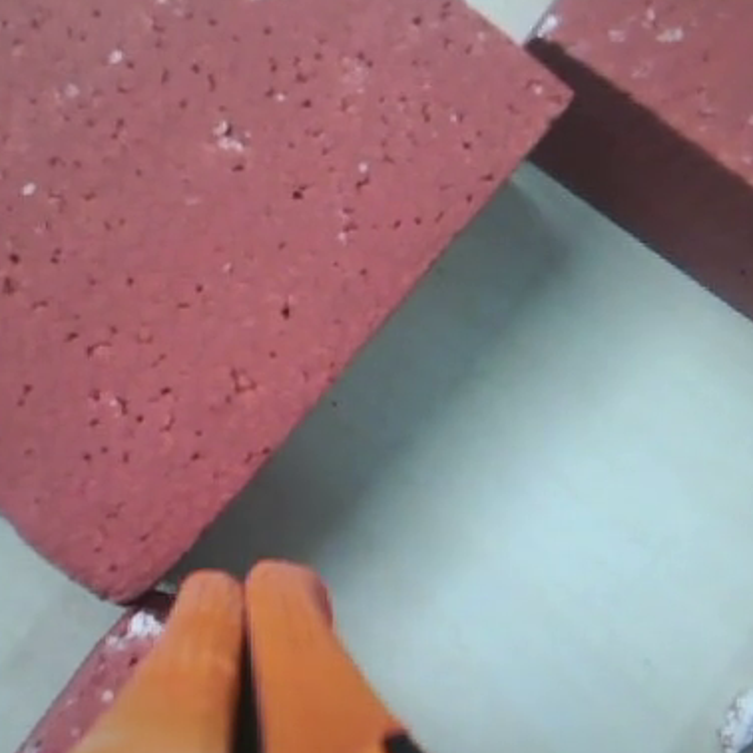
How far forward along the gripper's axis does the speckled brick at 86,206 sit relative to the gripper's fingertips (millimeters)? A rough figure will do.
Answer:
62
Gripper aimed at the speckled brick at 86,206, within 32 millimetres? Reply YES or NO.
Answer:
NO
